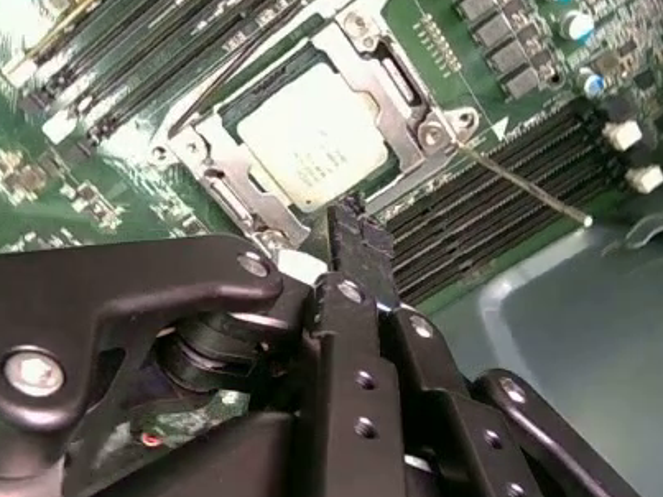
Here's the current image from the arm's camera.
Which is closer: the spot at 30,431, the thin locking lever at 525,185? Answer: The spot at 30,431
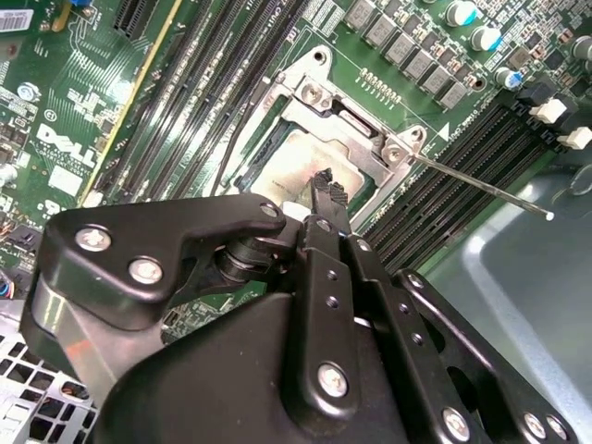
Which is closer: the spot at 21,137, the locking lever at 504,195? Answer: The locking lever at 504,195
